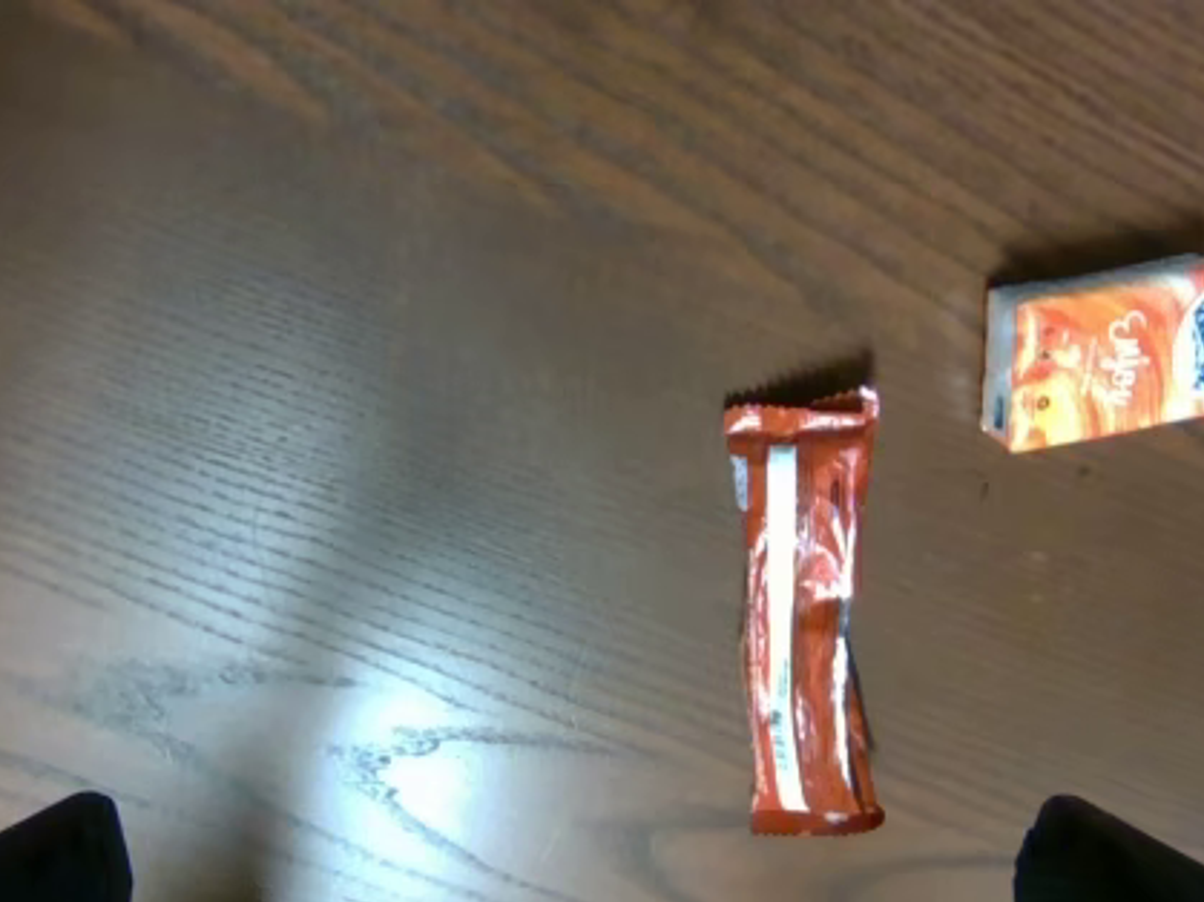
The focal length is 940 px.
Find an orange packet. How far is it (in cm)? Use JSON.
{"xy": [1101, 343], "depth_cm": 29.6}
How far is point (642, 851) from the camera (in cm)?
38.7
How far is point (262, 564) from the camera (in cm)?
32.7
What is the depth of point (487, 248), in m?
0.30
